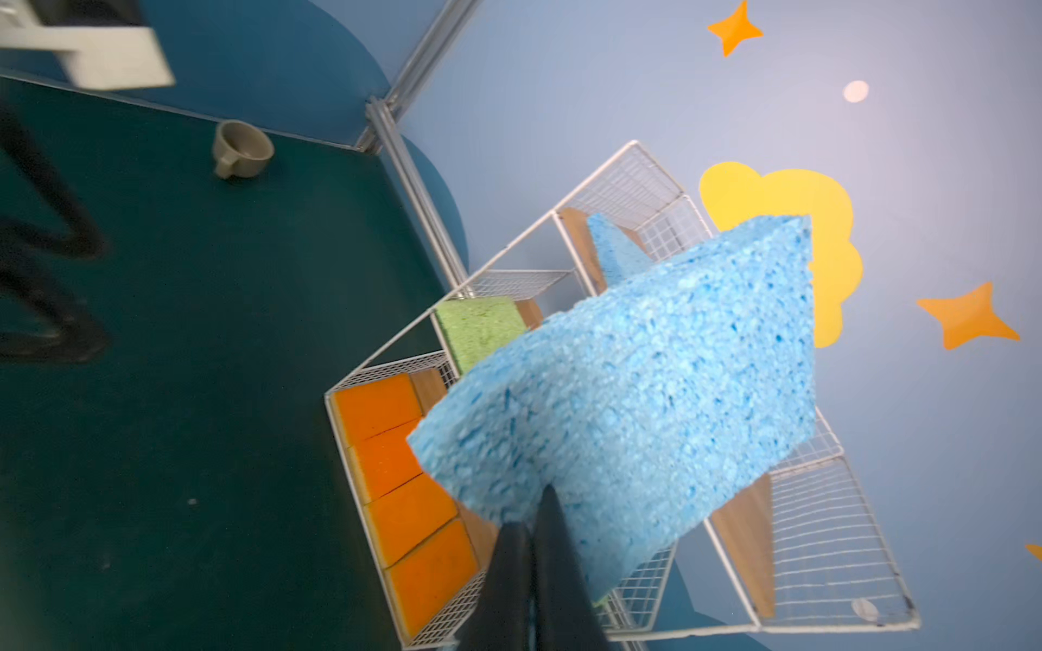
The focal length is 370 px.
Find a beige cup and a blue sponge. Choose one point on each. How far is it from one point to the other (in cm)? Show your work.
Beige cup: at (244, 150), depth: about 55.6 cm
Blue sponge: at (646, 403), depth: about 9.3 cm
Gap in the image plane: about 51.4 cm
Depth gap = 55.6 - 9.3 = 46.3 cm
Straight-line distance = sqrt(gap in the image plane^2 + depth gap^2) = sqrt(51.4^2 + 46.3^2) = 69.2 cm
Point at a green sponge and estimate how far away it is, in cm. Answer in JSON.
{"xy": [483, 324], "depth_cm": 38.8}
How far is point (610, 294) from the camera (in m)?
0.11
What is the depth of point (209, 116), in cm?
58.2
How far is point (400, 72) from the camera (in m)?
0.73
